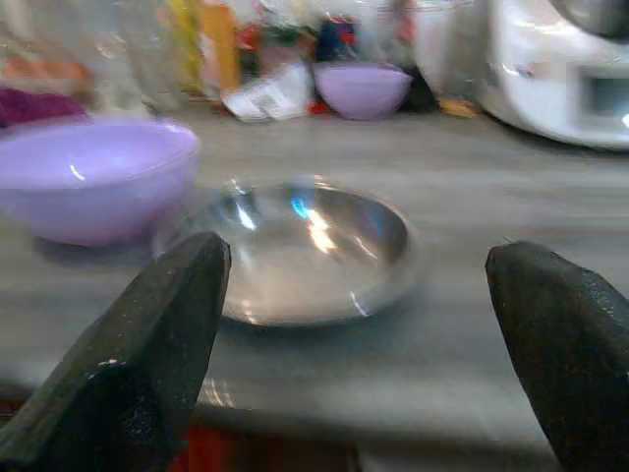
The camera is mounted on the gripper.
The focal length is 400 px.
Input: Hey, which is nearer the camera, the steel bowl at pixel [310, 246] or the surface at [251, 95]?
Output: the steel bowl at pixel [310, 246]
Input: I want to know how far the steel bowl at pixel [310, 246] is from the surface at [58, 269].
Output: 163 millimeters
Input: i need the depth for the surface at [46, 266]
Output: 259 millimeters
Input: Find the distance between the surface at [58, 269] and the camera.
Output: 256 millimeters
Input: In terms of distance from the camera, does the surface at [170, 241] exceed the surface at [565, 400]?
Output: yes
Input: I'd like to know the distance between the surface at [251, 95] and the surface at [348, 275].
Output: 447 millimeters
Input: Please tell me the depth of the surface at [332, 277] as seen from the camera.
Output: 244 millimeters
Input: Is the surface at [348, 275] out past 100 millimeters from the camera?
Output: yes
